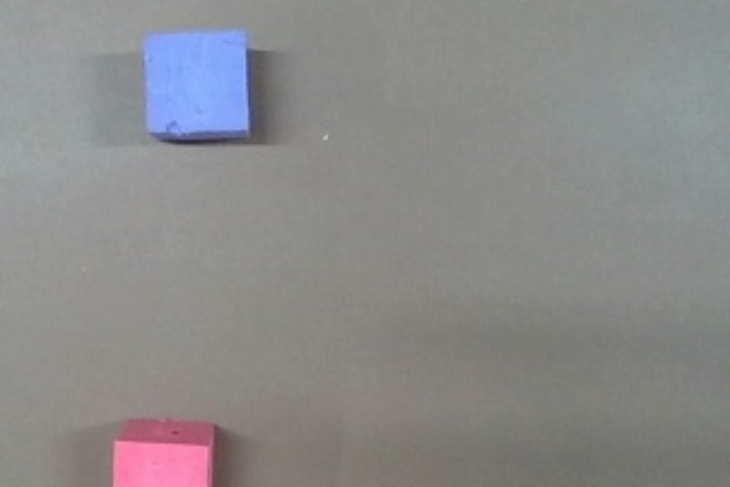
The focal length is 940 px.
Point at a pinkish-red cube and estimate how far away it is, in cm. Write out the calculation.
Pixel: (162, 456)
Edges: (115, 473), (211, 479)
Size in the image = √((211 - 115)² + (479 - 473)²) = 96 px
Physical size ≈ 6.1 cm
Distance from the camera = focal length × physical size / size in the image = 940 × 6.1 / 96 = 59.7 cm
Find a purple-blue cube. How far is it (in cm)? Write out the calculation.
Pixel: (193, 71)
Edges: (195, 31), (198, 137)
Size in the image = √((198 - 195)² + (137 - 31)²) = 106 px
Physical size ≈ 6.2 cm
Distance from the camera = focal length × physical size / size in the image = 940 × 6.2 / 106 = 55.0 cm
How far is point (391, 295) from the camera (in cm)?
62.8
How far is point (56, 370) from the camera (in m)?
0.64
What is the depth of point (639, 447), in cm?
63.5
